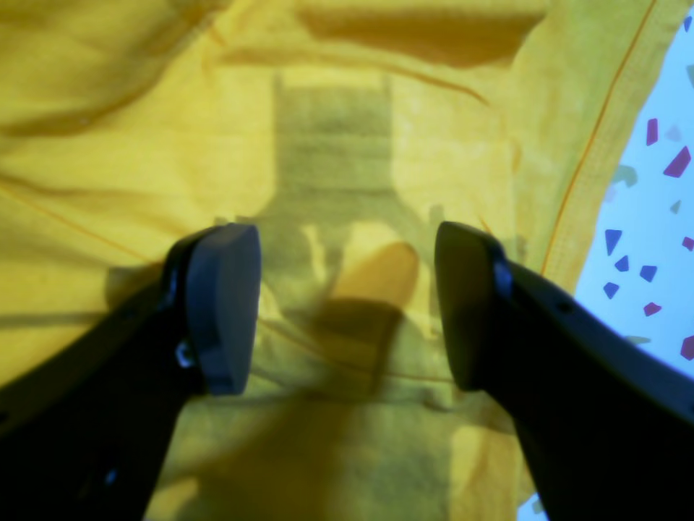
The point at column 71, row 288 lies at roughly 11 centimeters from the camera.
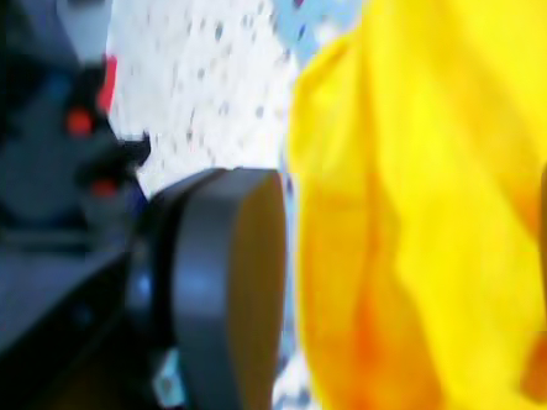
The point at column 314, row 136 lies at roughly 28 centimeters from the camera.
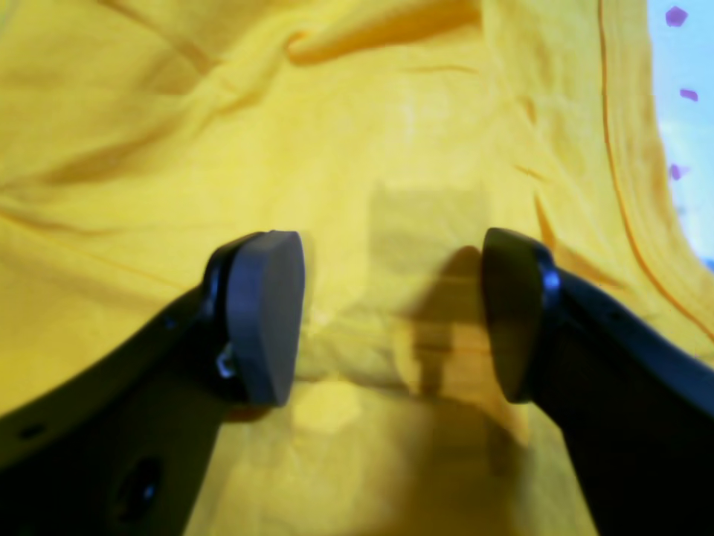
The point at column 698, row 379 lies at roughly 5 centimeters from the camera.
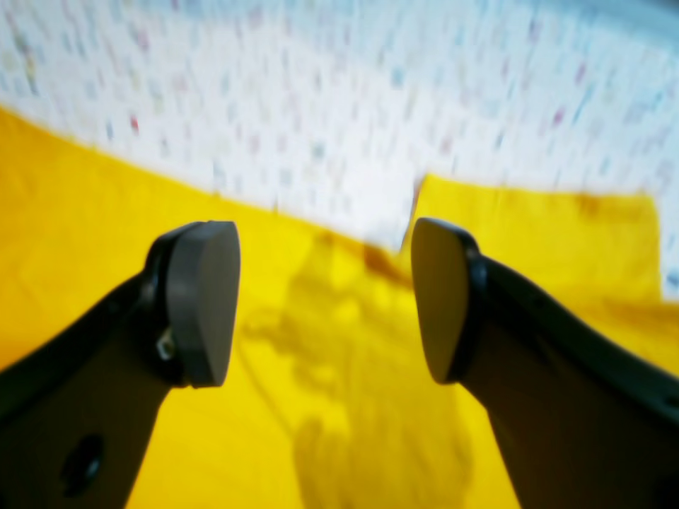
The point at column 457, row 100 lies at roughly 37 centimeters from the camera.
